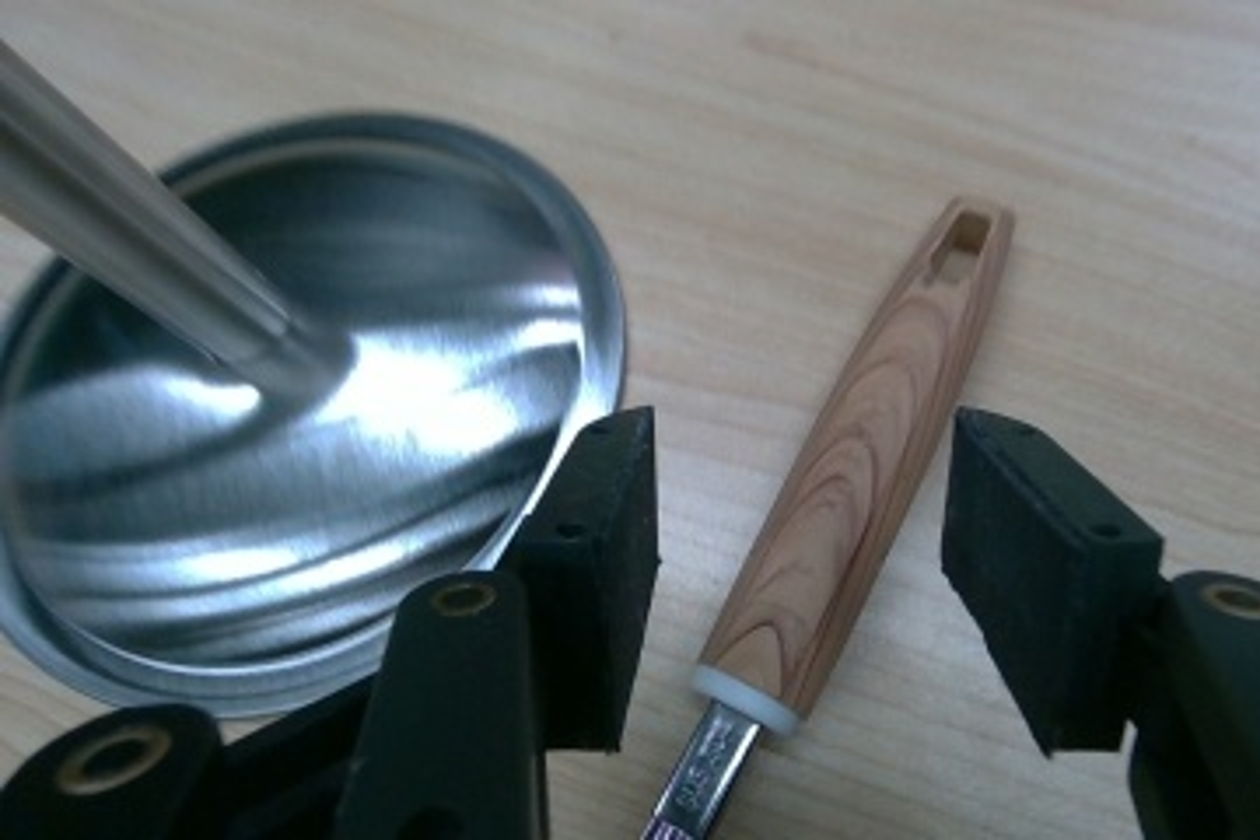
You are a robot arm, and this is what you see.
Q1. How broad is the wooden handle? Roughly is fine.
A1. 0.02 metres

